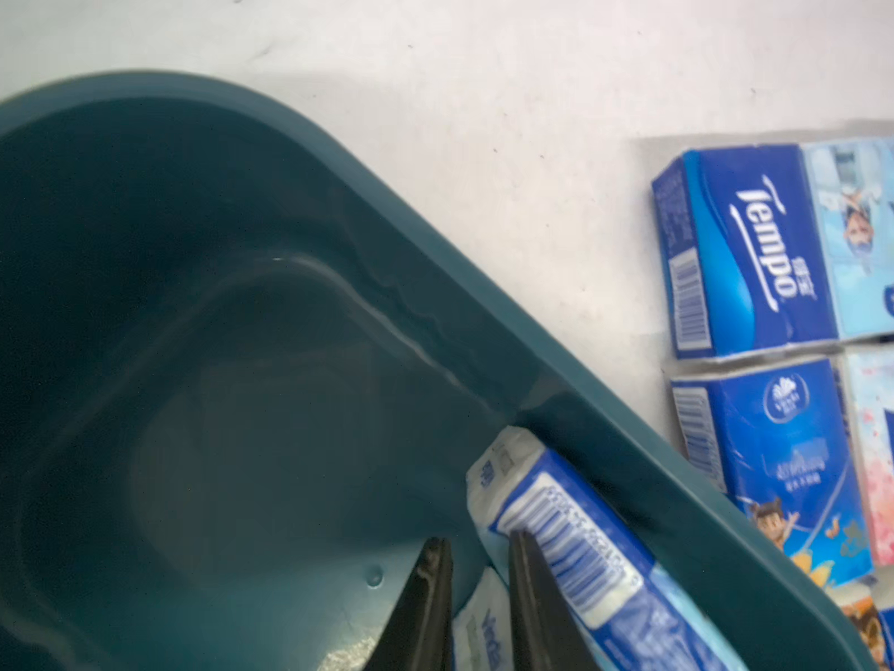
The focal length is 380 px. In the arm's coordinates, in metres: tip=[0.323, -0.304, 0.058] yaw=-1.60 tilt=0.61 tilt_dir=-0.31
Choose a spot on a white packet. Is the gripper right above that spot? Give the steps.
White packet: pixel (486, 625)
Spot straight below the gripper: (449, 503)
Error right in the image ≈ 0.007 m
Error up in the image ≈ -0.024 m
Image right, in the arm's axes = (cos(yaw), sin(yaw)) = (cos(-1.60), sin(-1.60)) = (-0.029, -1.000)
Image up, in the arm's axes = (-sin(yaw), cos(yaw)) = (1.000, -0.029)
Move = error right × image right + error up × image up = 0.007 × (-0.029, -1.000) + (-0.024) × (1.000, -0.029) = (-0.024, -0.006) m
New position = tip + move = (0.323, -0.304) + (-0.024, -0.006) = (0.299, -0.310) m
Distance to move = √((-0.024)² + (-0.006)²) = 0.025 m
Lined up (within 0.02 m)? 0.025 ≥ 0.02, so no
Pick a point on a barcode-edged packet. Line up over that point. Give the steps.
Barcode-edged packet: pixel (565, 540)
Spot straight below the gripper: (449, 503)
Error right in the image ≈ 0.021 m
Error up in the image ≈ 0.005 m (measured in the arm's xy plane; from this camera angle, the point appears below the landing spot)
Image right, in the arm's axes = (cos(yaw), sin(yaw)) = (cos(-1.60), sin(-1.60)) = (-0.029, -1.000)
Image up, in the arm's axes = (-sin(yaw), cos(yaw)) = (1.000, -0.029)
Move = error right × image right + error up × image up = 0.021 × (-0.029, -1.000) + 0.005 × (1.000, -0.029) = (0.004, -0.021) m
New position = tip + move = (0.323, -0.304) + (0.004, -0.021) = (0.327, -0.325) m
Distance to move = √(0.004² + (-0.021)²) = 0.021 m
Lined up to begin with (within 0.02 m)? 0.021 ≥ 0.02, so no
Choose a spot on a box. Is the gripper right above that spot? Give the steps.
Box: pixel (148, 291)
Spot straight below the gripper: (449, 503)
Error right in the image ≈ -0.095 m
Error up in the image ≈ 0.066 m
Image right, in the arm's axes = (cos(yaw), sin(yaw)) = (cos(-1.60), sin(-1.60)) = (-0.029, -1.000)
Image up, in the arm's axes = (-sin(yaw), cos(yaw)) = (1.000, -0.029)
Move = error right × image right + error up × image up = -0.095 × (-0.029, -1.000) + 0.066 × (1.000, -0.029) = (0.069, 0.093) m
New position = tip + move = (0.323, -0.304) + (0.069, 0.093) = (0.392, -0.211) m
Distance to move = √(0.069² + 0.093²) = 0.116 m
Lined up (within 0.02 m)? 0.116 ≥ 0.02, so no
